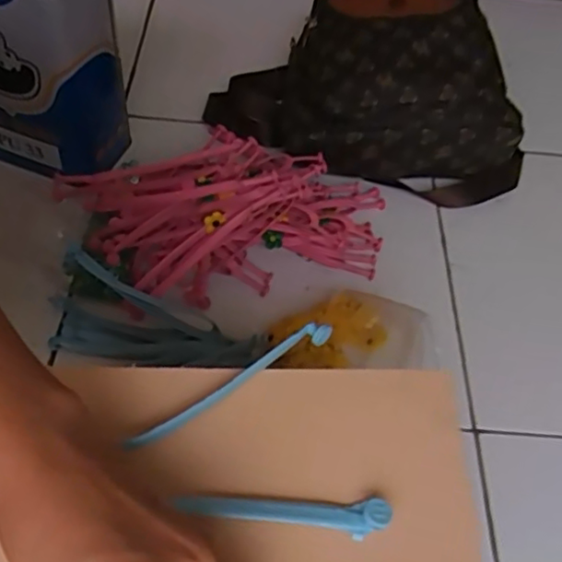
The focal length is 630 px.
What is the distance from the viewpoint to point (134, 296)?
0.592 metres

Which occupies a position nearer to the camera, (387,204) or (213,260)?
(213,260)

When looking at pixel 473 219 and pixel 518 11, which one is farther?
pixel 518 11

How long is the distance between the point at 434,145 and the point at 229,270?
256 mm

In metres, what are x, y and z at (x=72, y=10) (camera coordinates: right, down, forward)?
(-0.181, -0.235, 0.536)

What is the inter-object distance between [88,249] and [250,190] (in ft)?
0.541

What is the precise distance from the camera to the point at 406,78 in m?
0.650

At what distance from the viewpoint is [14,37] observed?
22.02 inches

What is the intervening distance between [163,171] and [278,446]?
0.405m

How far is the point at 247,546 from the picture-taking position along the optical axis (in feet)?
0.893

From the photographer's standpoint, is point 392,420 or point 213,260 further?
point 213,260

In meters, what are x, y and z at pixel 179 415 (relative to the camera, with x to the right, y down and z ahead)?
(-0.048, 0.063, 0.297)

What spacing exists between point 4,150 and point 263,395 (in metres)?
0.521

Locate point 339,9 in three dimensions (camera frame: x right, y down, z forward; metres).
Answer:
(0.067, -0.314, 0.714)

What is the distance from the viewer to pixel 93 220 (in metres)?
0.630

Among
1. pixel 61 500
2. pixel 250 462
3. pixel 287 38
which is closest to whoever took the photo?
pixel 61 500

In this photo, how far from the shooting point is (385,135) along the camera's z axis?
0.663 m

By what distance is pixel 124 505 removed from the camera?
0.230 m

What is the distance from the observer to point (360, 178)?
2.413 ft

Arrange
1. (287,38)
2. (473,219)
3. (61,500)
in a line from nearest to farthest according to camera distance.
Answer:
1. (61,500)
2. (473,219)
3. (287,38)

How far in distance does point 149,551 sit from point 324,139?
1.716 feet

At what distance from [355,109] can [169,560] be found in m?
0.530

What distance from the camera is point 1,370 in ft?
0.817
